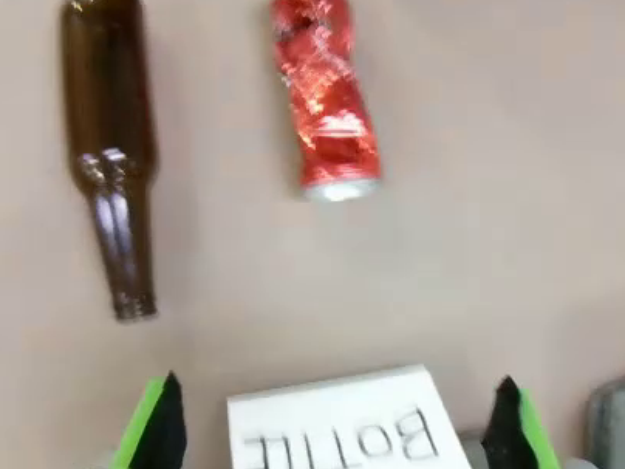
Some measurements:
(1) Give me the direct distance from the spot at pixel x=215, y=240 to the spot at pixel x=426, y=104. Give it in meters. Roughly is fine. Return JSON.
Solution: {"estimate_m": 0.15}
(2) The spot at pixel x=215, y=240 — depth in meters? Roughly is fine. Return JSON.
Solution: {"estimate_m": 0.29}
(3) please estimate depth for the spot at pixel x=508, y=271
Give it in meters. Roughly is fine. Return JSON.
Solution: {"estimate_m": 0.33}
